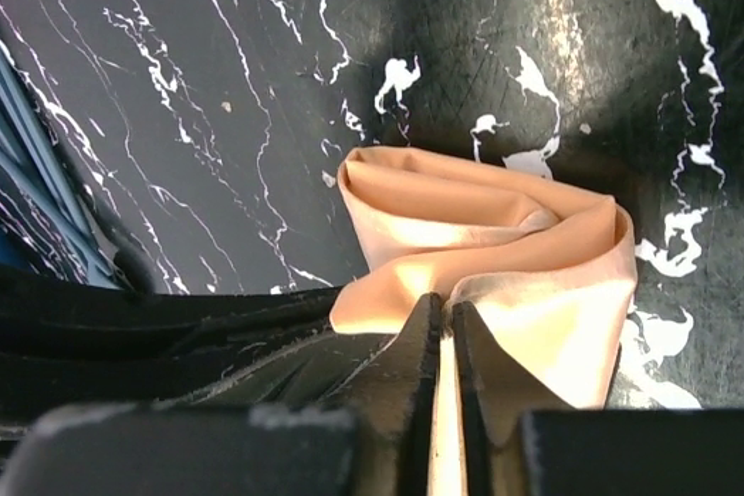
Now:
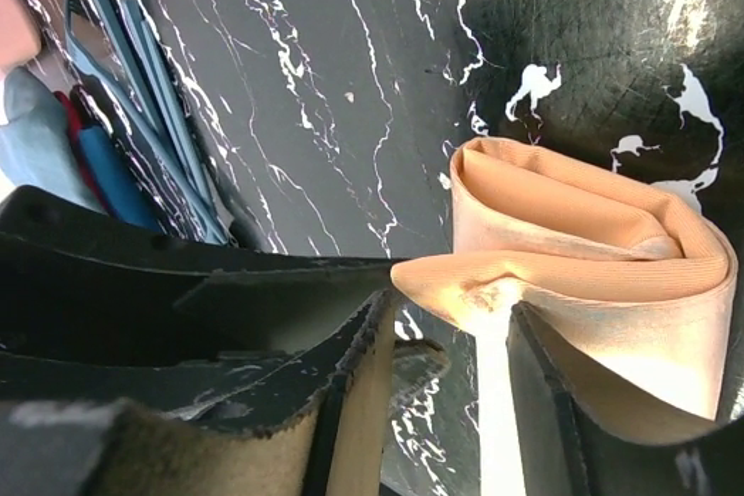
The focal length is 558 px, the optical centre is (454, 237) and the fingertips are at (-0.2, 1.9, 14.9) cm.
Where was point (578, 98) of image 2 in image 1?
[436, 86]
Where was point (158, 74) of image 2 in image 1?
[16, 102]
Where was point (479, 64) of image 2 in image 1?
[345, 63]
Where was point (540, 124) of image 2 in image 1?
[407, 114]
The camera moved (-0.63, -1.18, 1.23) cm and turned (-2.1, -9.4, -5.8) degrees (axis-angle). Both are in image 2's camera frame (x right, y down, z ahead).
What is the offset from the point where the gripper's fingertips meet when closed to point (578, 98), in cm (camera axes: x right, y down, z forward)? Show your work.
Same point in image 1: (436, 86)
Lens distortion: small
Corrected for the turn = (436, 86) rotated by (2.1, 9.4, 5.8) degrees = (545, 66)
Disparity in x = 545 − 578 = -33 px
Pixels from centre = 545 − 454 = 91 px
Depth = (focal length × move right − pixels from centre × move ahead) / disparity = (558 × (-0.63) − 91 × 1.23) / (-33) = (-351.54 − 111.93) / (-33) = -463.47 / (-33) = 14.0 cm
Right of the camera = (x − centre x) × depth / focal length = (578 − 454) × 14.0 / 558 = 3.1 cm
Down from the camera = (y − centre y) × depth / focal length = (98 − 237) × 14.0 / 558 = -3.5 cm
From the fingertips = (right, down, depth) − fingertips = (3.1, -3.5, 14.0) − (-0.2, 1.9, 14.9) = (3.3, -5.4, -0.9) cm
Between the fingers? no
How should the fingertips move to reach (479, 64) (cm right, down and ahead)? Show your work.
Same point in image 1: (345, 63)
Lens distortion: small
Corrected for the turn = (345, 63) rotated by (2.1, 9.4, 5.8) degrees = (456, 38)
Disparity in y = 38 − 64 = -26 px
Pixels from centre = 38 − 237 = -199 px
Depth = (focal length × move down − pixels from centre × move ahead) / disparity = (558 × (-1.18) − (-199) × 1.23) / (-26) = (-658.44 − (-244.77)) / (-26) = -413.67 / (-26) = 15.9 cm
Right of the camera = (x − centre x) × depth / focal length = (479 − 454) × 15.9 / 558 = 0.7 cm
Down from the camera = (y − centre y) × depth / focal length = (64 − 237) × 15.9 / 558 = -4.9 cm
From the fingertips = (right, down, depth) − fingertips = (0.7, -4.9, 15.9) − (-0.2, 1.9, 14.9) = (0.9, -6.8, 1.0) cm
Between the fingers? no
